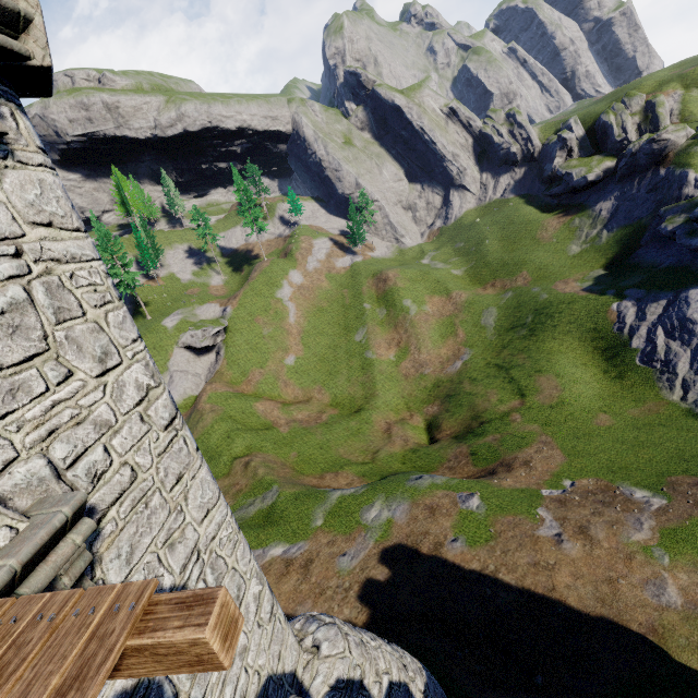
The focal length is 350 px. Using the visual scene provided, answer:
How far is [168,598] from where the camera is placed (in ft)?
7.10

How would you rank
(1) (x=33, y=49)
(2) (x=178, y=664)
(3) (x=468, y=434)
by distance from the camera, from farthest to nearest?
1. (3) (x=468, y=434)
2. (1) (x=33, y=49)
3. (2) (x=178, y=664)

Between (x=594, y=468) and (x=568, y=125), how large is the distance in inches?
2625

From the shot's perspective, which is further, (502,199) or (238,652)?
(502,199)

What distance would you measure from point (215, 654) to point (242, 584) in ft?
18.6

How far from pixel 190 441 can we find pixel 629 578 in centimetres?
2216

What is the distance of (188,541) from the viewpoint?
18.2 ft

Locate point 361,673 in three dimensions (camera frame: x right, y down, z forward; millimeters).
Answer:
(322, 8331, 8961)

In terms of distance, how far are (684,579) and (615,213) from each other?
51975mm

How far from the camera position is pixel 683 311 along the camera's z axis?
33.7 m

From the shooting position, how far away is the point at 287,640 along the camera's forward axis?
7.91 metres

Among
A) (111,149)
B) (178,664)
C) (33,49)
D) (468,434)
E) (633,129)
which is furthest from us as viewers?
(111,149)

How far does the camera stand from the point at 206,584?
5750 mm

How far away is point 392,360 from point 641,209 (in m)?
39.7

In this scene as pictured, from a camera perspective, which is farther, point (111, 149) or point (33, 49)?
point (111, 149)

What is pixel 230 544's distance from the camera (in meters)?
6.62

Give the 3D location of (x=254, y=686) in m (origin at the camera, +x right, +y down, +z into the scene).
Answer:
(-1.73, 6.18, 6.39)

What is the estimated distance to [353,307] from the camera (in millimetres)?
58938

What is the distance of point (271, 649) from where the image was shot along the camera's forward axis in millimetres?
7180

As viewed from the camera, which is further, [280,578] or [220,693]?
[280,578]

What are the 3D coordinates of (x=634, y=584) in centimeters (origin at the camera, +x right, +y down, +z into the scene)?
(1382, 1139, 1691)

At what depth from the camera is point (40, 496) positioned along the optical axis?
11.9 ft

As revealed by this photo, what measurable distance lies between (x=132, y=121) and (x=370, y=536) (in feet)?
269
